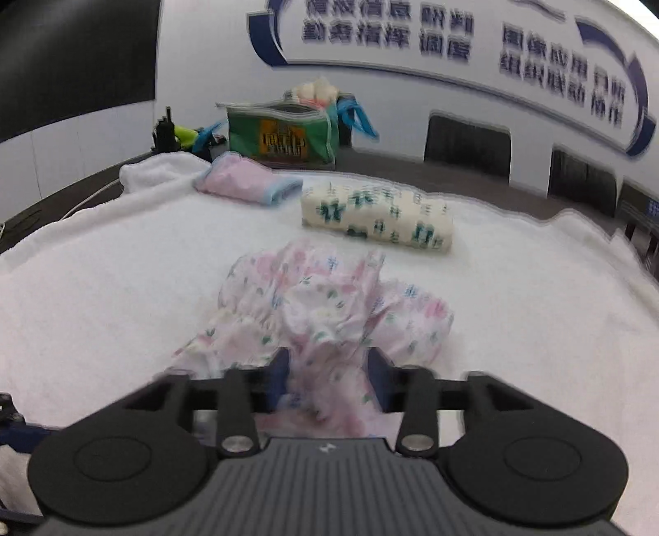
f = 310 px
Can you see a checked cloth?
No.
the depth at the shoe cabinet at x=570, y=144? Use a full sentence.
I can't see the shoe cabinet here.
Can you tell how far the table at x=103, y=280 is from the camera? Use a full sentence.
Measured from the camera, the table at x=103, y=280 is 26.8 centimeters away.
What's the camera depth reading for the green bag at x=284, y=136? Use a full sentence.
The z-distance from the camera to the green bag at x=284, y=136 is 65.8 centimeters.
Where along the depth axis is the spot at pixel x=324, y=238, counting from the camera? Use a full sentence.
In camera coordinates, the spot at pixel x=324, y=238 has a depth of 37.8 centimeters.
